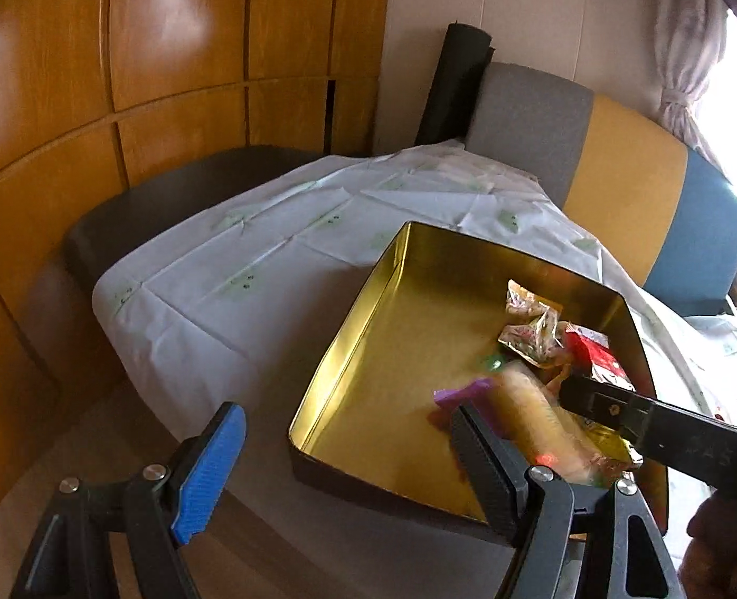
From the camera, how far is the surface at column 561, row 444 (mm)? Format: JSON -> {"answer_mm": 154}
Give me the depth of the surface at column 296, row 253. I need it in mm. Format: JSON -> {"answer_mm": 362}
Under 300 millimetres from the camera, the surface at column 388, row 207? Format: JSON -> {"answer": false}
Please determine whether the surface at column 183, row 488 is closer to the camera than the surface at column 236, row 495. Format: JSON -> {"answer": true}
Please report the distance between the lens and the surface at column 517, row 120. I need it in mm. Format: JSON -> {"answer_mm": 852}
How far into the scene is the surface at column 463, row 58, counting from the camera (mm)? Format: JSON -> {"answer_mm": 889}
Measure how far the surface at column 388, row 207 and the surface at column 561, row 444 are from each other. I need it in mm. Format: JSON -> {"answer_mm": 396}
